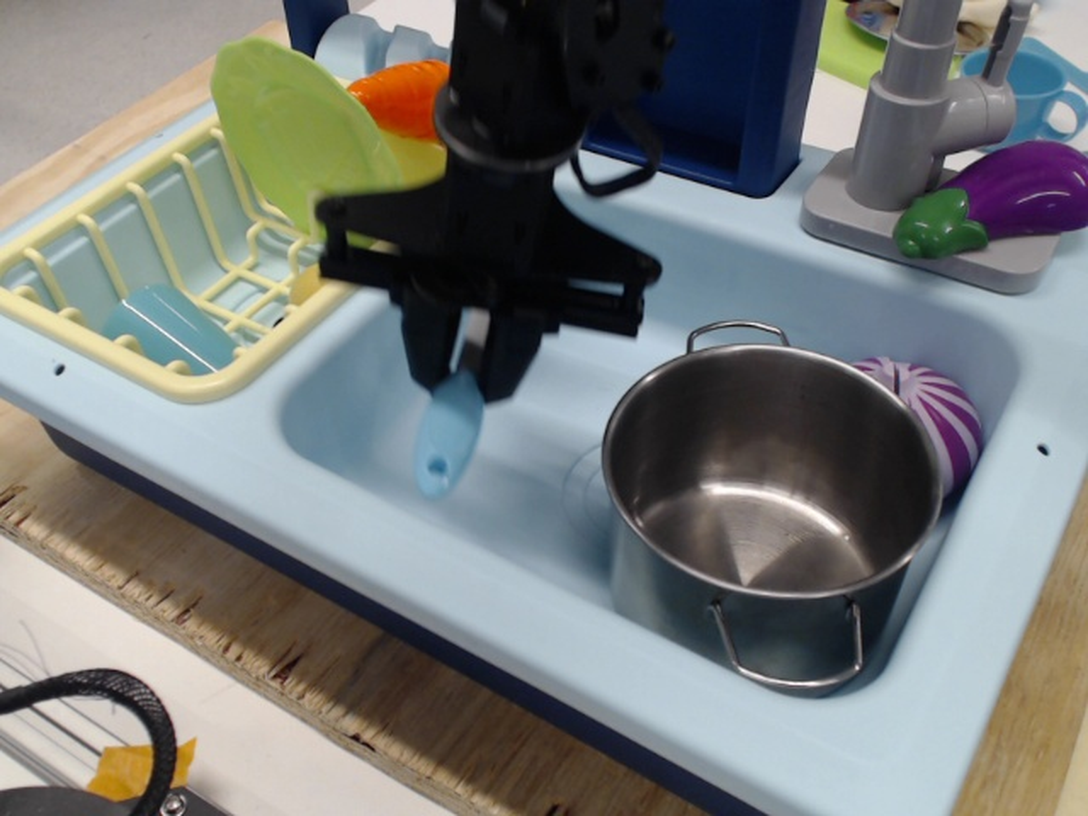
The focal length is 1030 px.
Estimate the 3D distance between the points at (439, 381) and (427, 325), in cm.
2.9
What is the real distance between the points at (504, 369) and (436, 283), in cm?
3.9
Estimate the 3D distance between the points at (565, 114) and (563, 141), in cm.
0.7
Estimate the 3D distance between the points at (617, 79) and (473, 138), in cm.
3.9
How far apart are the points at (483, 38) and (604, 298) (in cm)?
9.8
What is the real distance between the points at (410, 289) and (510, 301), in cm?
3.1
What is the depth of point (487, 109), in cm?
25.9
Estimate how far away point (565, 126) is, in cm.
26.6
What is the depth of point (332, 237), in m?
0.310
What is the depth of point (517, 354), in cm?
32.5
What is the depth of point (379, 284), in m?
0.321
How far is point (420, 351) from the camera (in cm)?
33.0
